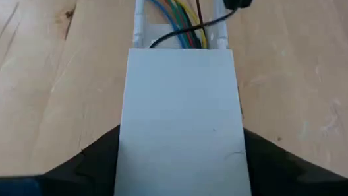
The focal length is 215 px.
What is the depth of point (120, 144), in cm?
8.8
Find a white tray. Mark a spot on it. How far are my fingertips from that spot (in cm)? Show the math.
Where the fingertips would meet: at (179, 138), depth ≈ 10.9 cm
White tray: at (179, 134), depth ≈ 8.9 cm
Forward = object depth - fingertip depth = 8.9 - 10.9 = -2.0 cm
Right of the fingertips ≈ -0.2 cm
Down from the fingertips ≈ -0.5 cm
Straight-line distance = √(forward² + right² + down²) = √((-2.0)² + (-0.2)² + (-0.5)²) = 2.1 cm
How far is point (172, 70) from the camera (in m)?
0.100
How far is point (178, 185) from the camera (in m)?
0.083
